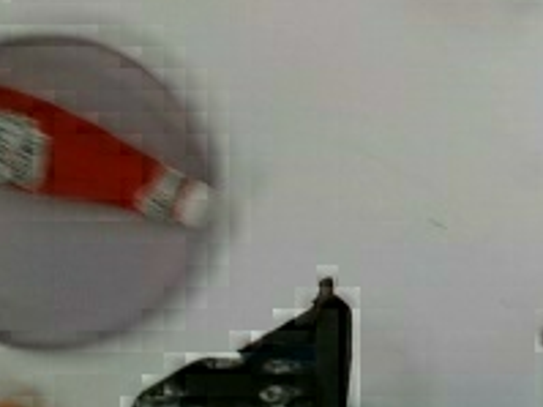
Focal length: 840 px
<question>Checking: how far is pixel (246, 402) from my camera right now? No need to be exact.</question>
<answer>around 12 centimeters</answer>
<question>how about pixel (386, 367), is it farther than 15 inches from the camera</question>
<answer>yes</answer>
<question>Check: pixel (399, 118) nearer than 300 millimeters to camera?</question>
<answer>no</answer>
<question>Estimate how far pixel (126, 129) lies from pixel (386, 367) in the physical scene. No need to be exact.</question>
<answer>around 25 centimeters</answer>
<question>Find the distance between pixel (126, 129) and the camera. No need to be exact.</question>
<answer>around 62 centimeters</answer>
